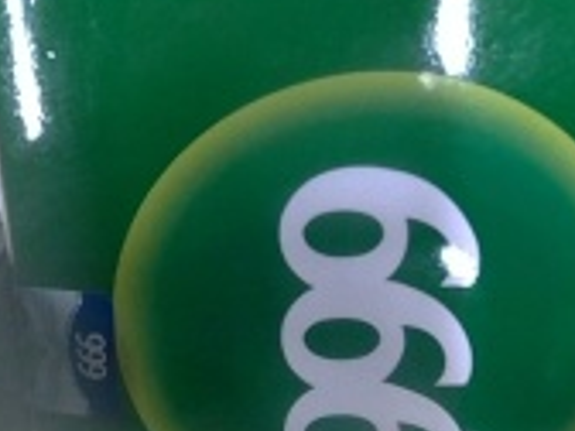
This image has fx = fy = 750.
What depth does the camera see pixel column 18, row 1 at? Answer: 67 millimeters
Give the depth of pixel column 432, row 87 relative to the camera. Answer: 67 millimeters
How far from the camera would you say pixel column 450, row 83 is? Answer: 67 millimeters
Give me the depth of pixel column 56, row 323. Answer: 78 millimeters
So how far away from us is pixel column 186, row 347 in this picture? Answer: 77 millimeters
